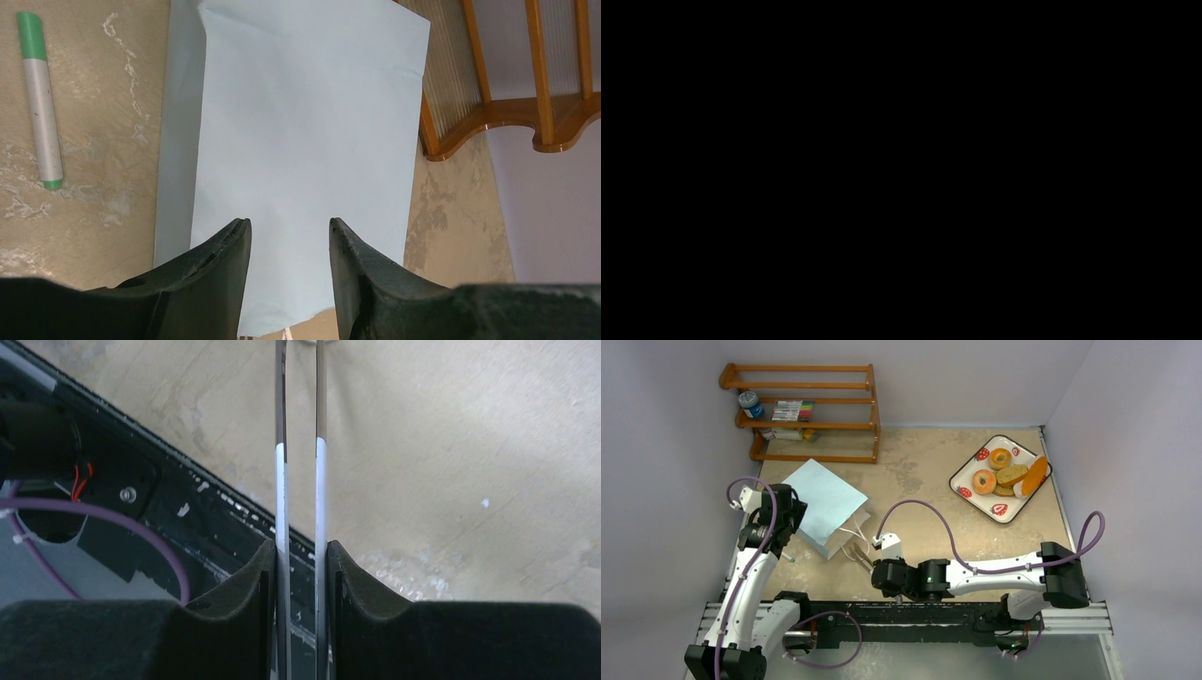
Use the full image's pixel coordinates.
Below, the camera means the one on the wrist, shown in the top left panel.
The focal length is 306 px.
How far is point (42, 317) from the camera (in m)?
0.034
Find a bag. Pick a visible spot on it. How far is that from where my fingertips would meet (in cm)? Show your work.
Where the fingertips would meet: pixel (289, 222), depth ≈ 14.8 cm
Bag: pixel (305, 127), depth ≈ 22.8 cm
Ahead = object depth - fingertip depth = 22.8 - 14.8 = 8.0 cm
Right of the fingertips ≈ 0.8 cm
Down from the fingertips ≈ -5.8 cm
Straight-line distance = sqrt(ahead^2 + right^2 + down^2) = sqrt(8.0^2 + 0.8^2 + (-5.8)^2) = 9.9 cm
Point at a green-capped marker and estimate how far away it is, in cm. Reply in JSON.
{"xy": [41, 106], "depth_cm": 21.5}
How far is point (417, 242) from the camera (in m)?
0.511
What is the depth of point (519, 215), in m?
0.680
